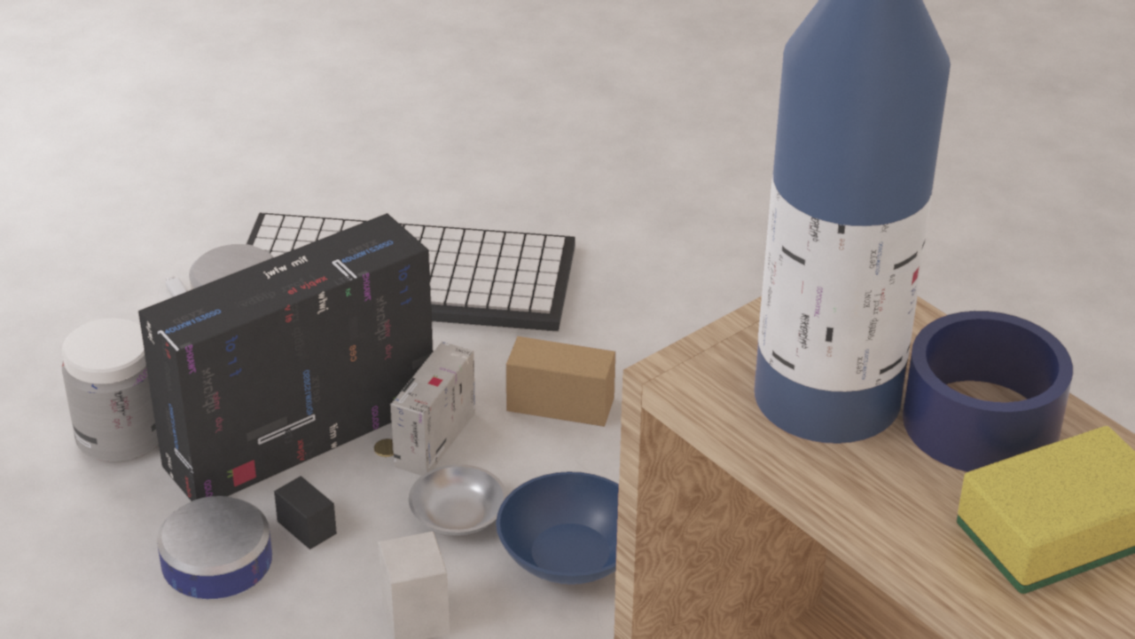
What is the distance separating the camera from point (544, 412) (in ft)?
5.540

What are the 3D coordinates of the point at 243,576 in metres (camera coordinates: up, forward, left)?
(-0.193, 1.515, 0.244)

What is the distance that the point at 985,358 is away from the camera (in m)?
1.208

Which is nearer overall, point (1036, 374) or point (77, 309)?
point (1036, 374)

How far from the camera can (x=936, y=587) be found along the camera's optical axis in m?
1.083

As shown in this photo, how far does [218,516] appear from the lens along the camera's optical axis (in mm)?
1546

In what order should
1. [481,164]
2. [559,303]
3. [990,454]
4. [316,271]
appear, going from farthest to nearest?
[481,164] → [559,303] → [316,271] → [990,454]

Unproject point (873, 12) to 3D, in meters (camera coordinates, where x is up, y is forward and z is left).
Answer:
(0.155, 1.022, -0.155)

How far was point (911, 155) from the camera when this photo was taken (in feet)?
3.470

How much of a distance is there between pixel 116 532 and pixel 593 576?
1.251 ft

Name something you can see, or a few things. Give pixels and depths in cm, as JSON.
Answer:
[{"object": "coin", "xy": [384, 447], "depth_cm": 165.8}, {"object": "bowl", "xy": [562, 526], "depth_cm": 158.4}]

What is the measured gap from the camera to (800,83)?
1047mm

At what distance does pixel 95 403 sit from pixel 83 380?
0.84 inches

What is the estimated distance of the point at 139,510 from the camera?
1.600 m

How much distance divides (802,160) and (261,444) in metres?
0.676

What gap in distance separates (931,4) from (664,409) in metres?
1.173

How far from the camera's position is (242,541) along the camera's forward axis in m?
1.524

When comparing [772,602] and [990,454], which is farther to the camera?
[772,602]
